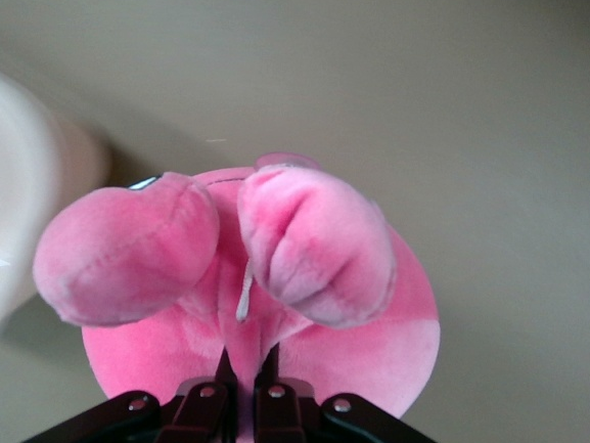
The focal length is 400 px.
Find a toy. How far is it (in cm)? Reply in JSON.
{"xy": [174, 268], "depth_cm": 15.6}
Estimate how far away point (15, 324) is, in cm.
42.1
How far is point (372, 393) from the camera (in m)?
0.19
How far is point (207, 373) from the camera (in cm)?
17.2
